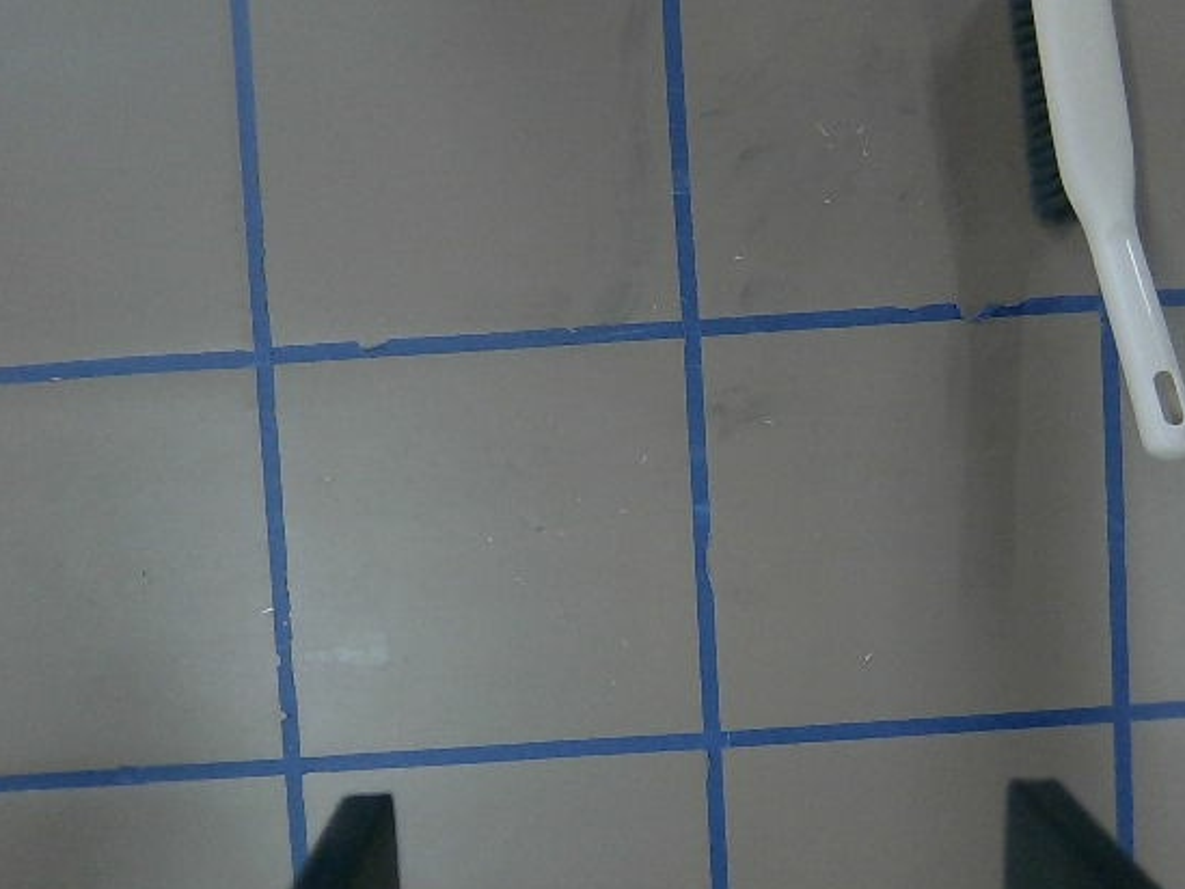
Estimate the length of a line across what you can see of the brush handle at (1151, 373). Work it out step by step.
True size ≈ 12.2 cm
Endpoints: (1109, 224), (1176, 458)
Size in pixels = √((1176 − 1109)² + (458 − 224)²) = 243 px
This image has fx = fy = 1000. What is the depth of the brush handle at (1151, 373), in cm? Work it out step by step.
Distance from the camera = focal length × true size ÷ size in pixels = 1000 × 12.2 ÷ 243 = 50.2 cm
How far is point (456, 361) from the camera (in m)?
0.566
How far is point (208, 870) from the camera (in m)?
0.582
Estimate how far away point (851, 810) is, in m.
0.580
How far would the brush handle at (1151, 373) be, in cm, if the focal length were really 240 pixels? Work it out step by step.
Distance from the camera = focal length × true size ÷ size in pixels = 240 × 12.2 ÷ 243 = 12.0 cm
